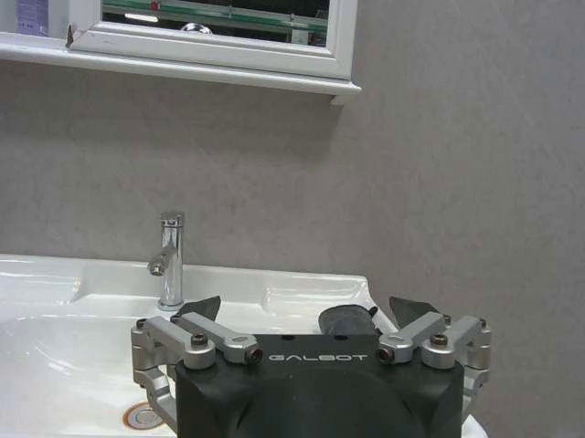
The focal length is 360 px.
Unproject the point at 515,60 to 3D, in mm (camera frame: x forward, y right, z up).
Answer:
(774, 494, 353)

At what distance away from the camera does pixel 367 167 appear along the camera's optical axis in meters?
0.779

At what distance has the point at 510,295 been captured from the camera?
853 mm

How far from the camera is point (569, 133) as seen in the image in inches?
31.83

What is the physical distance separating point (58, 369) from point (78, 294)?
14.9cm

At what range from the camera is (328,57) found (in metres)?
0.632

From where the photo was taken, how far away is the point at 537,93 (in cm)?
78.9

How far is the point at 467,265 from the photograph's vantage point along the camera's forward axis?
2.731 ft

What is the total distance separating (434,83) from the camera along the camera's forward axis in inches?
30.16

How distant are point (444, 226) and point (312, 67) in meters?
0.462

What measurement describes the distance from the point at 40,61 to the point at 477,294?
39.48 inches

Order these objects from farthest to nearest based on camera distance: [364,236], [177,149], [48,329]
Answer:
[364,236] → [177,149] → [48,329]

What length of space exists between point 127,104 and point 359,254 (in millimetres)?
582

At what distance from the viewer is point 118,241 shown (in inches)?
29.61

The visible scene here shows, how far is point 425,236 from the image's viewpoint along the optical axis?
81.3 cm

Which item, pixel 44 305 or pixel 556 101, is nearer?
pixel 44 305

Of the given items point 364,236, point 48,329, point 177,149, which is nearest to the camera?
point 48,329

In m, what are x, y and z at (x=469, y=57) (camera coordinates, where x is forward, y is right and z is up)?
(0.765, 0.389, 0.357)

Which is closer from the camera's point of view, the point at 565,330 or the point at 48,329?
the point at 48,329

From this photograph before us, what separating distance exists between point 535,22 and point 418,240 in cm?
53.2

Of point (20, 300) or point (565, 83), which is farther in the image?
point (565, 83)

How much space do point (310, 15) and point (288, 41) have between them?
0.061 m

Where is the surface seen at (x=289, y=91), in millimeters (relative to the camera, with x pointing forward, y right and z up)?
(741, 1, 271)
